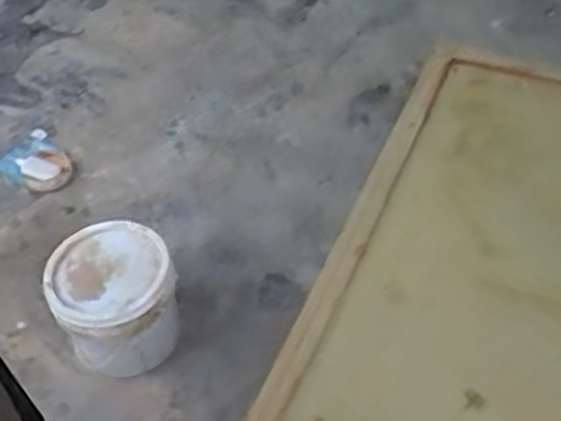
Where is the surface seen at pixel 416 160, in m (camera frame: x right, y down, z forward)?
(0.229, -0.085, 1.249)

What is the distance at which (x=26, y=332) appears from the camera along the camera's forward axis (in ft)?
4.018

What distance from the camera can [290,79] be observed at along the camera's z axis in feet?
5.290

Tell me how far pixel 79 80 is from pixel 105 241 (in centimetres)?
66.7

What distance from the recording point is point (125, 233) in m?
1.131

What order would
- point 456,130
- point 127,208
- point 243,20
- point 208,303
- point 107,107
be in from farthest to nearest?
1. point 243,20
2. point 107,107
3. point 127,208
4. point 208,303
5. point 456,130

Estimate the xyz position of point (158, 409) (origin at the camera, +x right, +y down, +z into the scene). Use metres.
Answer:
(-0.188, 0.308, 1.141)

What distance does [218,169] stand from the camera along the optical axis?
4.768 ft

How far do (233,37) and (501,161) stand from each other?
803 millimetres

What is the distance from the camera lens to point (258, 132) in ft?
5.097

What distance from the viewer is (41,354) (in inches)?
47.32

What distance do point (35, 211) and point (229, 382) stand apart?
52.7 centimetres

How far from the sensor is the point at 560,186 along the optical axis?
1.087 m

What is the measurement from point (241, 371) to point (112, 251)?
0.976 ft

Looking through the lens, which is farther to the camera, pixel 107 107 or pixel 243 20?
pixel 243 20

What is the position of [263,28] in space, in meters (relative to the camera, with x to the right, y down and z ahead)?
(-0.039, -0.419, 1.704)

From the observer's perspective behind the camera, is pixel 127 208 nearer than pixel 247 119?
Yes

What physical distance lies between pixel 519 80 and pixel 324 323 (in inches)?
19.94

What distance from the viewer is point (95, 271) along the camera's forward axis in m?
1.111

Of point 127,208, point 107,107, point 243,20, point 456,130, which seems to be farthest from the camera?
point 243,20

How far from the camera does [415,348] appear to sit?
0.913 meters

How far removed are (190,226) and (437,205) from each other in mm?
478
